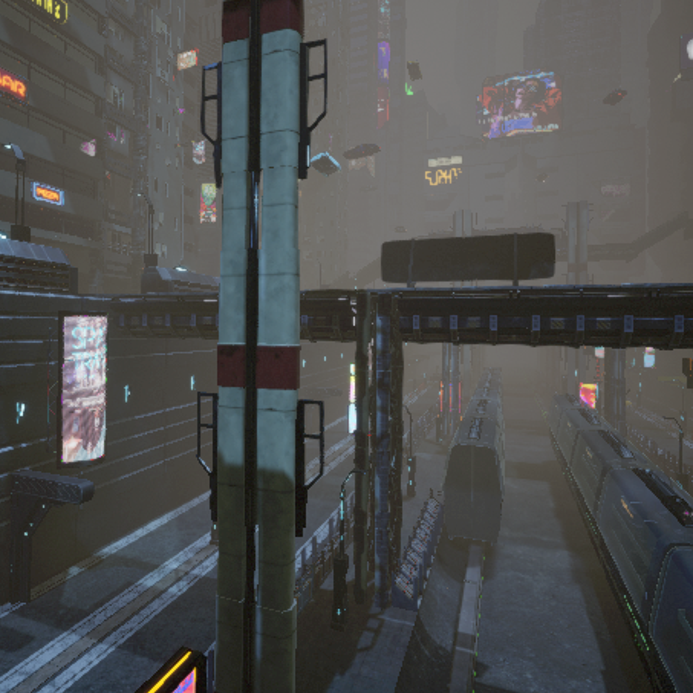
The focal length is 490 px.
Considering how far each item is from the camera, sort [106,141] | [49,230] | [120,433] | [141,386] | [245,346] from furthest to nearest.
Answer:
1. [106,141]
2. [49,230]
3. [141,386]
4. [120,433]
5. [245,346]

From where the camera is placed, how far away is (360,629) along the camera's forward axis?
18.0 m

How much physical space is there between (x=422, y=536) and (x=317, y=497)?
841cm

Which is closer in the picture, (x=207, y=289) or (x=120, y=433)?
(x=120, y=433)

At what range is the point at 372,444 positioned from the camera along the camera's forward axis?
21.9 meters

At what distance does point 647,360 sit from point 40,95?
8441 centimetres

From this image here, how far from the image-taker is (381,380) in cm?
1898

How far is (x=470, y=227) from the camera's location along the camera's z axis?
6919cm

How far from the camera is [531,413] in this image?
234 ft

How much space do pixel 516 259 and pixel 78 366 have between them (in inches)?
784

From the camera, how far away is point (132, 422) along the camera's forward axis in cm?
2433

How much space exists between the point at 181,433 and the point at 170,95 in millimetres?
34796

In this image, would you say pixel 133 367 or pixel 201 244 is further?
pixel 201 244

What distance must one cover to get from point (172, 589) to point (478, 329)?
15852mm

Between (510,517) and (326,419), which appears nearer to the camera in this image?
(510,517)

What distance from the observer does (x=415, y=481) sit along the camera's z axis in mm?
35277

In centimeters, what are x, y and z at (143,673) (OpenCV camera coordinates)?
(-630, 1002, 1506)

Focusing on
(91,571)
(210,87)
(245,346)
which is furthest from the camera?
(210,87)

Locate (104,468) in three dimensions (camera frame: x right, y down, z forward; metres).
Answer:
(-11.54, 5.80, 22.65)

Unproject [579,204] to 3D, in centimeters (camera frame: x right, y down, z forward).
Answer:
(2986, -1862, 6563)

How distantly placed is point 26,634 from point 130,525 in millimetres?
8403

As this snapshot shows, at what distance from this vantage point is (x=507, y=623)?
68.5ft

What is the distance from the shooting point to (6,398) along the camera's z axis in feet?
58.7
